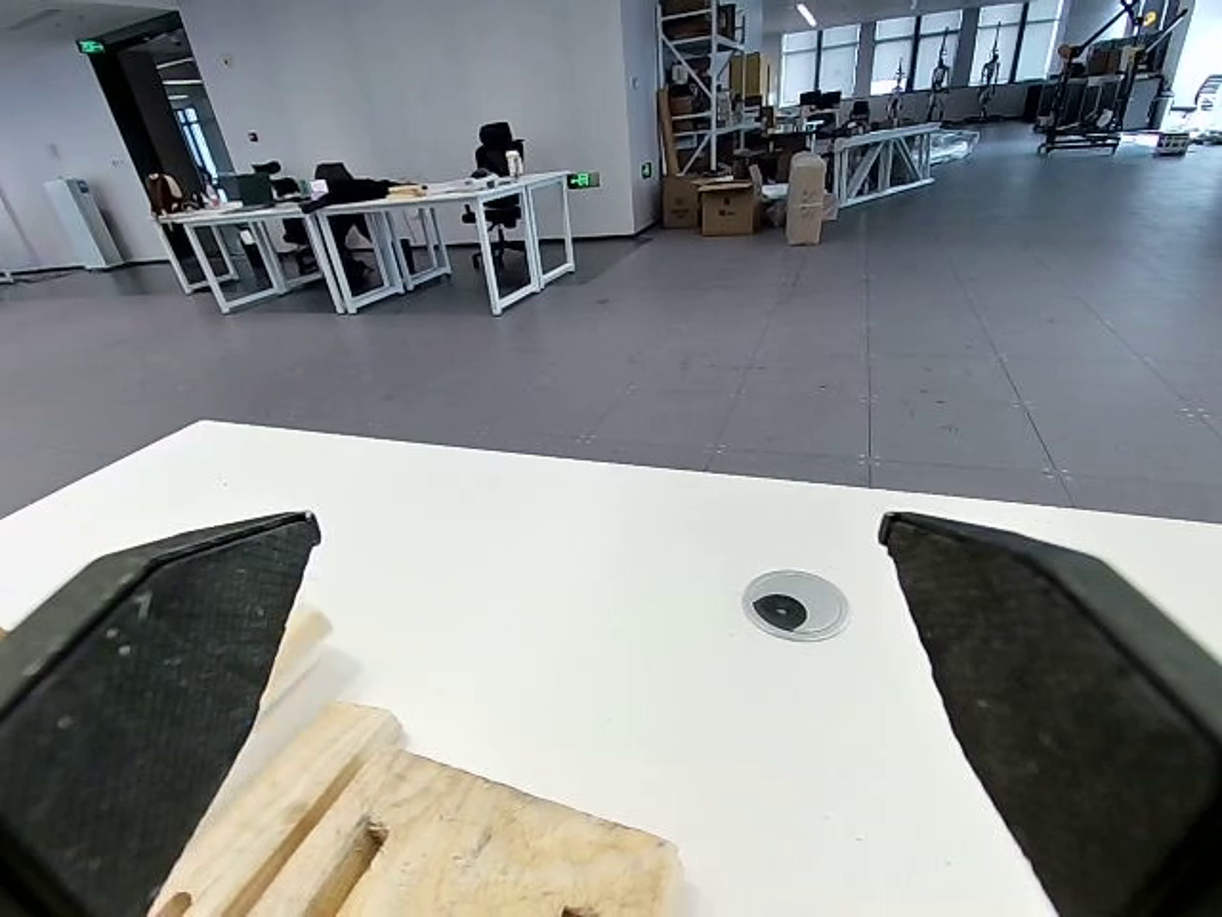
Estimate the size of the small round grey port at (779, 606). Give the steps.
Actual span ≈ 5.6 cm
Endpoints: (743, 606), (846, 606)
Apparent span = 846 - 743 = 103 px
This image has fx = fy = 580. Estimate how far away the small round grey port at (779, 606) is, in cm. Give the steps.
Depth = focal length * actual span / apparent span = 580 * 5.6 / 103 = 31.5 cm
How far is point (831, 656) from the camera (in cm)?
29.8
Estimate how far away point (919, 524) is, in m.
0.086
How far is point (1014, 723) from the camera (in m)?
0.066
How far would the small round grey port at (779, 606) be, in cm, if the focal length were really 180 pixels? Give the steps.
Depth = focal length * actual span / apparent span = 180 * 5.6 / 103 = 9.8 cm
